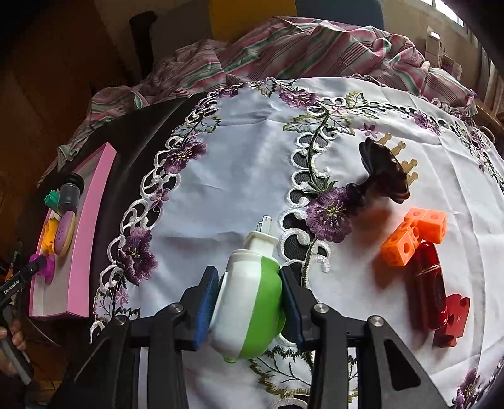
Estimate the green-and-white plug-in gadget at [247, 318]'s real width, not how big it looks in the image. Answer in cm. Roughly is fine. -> 3
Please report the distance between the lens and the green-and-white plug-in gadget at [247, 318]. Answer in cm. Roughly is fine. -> 9
